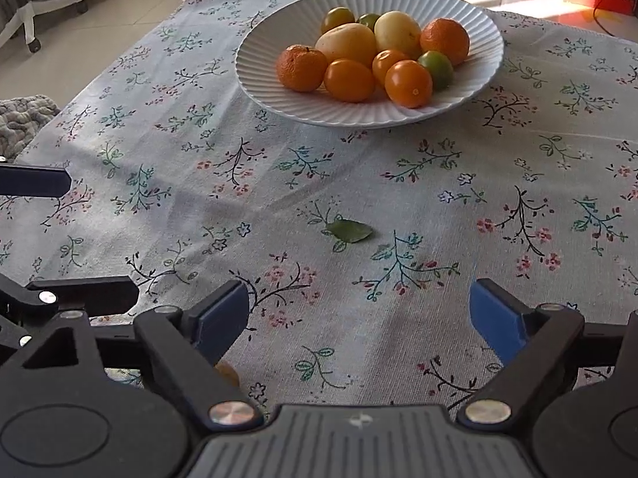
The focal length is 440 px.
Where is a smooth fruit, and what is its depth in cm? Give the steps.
Pixel: (409, 85)
Edges: (384, 84), (432, 84)
Size in the image = 432 − 384 = 48 px
Real size ≈ 3.2 cm
Distance = focal length × real size ÷ size in the image = 440 × 3.2 ÷ 48 = 29.3 cm
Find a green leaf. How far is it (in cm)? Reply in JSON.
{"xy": [348, 230], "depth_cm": 25.8}
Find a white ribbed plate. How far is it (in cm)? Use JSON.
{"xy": [293, 24], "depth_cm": 37.3}
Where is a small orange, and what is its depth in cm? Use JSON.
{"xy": [442, 35], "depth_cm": 30.1}
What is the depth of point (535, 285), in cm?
21.8
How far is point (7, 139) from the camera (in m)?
0.362
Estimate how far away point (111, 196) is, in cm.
29.8
